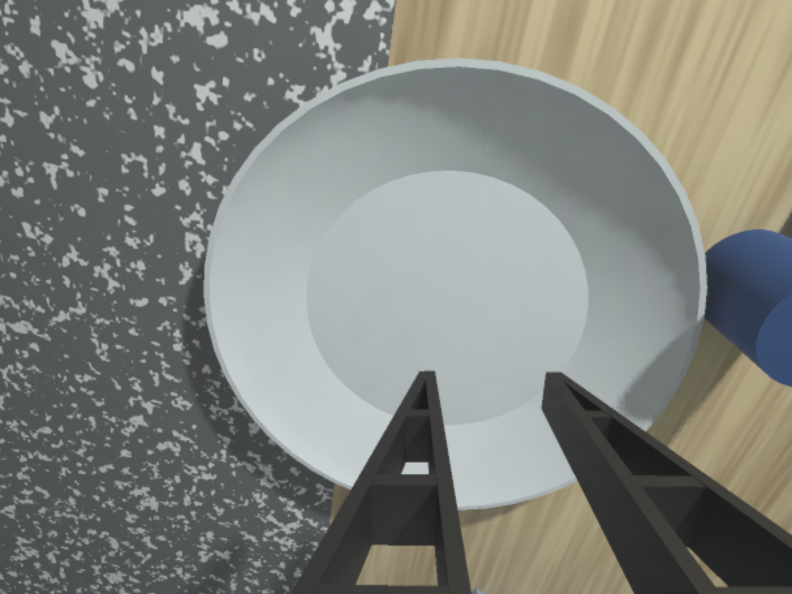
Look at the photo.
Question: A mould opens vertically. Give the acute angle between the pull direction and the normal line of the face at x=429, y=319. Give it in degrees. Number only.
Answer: 0

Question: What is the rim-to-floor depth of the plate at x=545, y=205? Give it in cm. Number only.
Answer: 2.0

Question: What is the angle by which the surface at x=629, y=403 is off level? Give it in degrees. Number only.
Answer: 32

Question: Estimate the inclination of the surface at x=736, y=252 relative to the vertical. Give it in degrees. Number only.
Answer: 0

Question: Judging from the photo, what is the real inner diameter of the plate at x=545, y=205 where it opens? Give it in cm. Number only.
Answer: 19.4

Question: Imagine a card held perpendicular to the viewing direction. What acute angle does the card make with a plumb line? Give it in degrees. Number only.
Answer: 65

